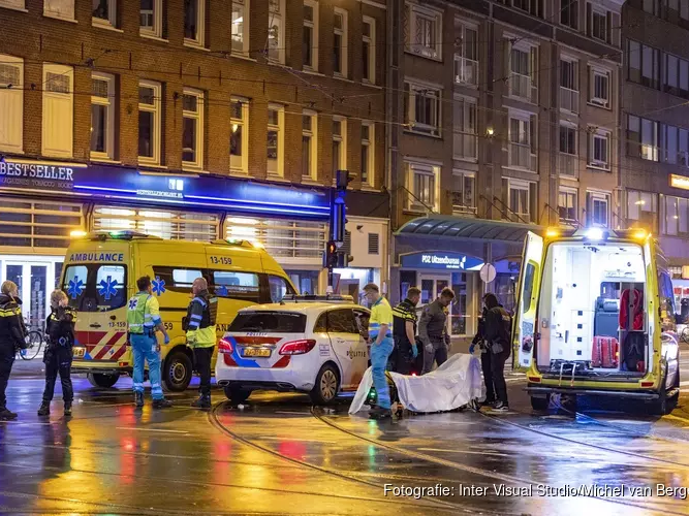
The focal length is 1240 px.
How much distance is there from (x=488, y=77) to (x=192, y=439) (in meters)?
34.2

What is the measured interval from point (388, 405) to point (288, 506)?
717 cm

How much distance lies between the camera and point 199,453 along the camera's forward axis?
42.2 ft

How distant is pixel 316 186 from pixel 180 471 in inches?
1107

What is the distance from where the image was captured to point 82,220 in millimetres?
31474

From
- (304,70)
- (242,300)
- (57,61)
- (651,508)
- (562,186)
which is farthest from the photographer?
(562,186)

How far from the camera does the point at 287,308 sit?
18.9 m

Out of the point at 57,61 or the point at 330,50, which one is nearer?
the point at 57,61

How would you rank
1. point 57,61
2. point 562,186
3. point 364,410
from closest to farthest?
1. point 364,410
2. point 57,61
3. point 562,186

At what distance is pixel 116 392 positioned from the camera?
21342 mm

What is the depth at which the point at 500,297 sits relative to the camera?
47523 mm

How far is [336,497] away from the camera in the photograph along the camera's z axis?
1023cm

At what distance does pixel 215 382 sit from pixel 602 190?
108 feet

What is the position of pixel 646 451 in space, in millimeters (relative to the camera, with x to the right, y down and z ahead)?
(3334, 2141, 13772)

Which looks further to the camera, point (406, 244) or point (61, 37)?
point (406, 244)

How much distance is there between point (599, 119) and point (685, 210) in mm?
9668

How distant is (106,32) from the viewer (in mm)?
32166

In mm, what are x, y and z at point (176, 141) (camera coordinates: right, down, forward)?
(-4656, -3213, 34336)

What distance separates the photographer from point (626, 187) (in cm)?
5527

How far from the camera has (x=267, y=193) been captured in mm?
37294

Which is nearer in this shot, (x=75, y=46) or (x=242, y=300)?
(x=242, y=300)

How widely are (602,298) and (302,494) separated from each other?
10.1m

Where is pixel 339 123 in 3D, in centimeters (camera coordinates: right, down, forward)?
(-17, -442, 4075)
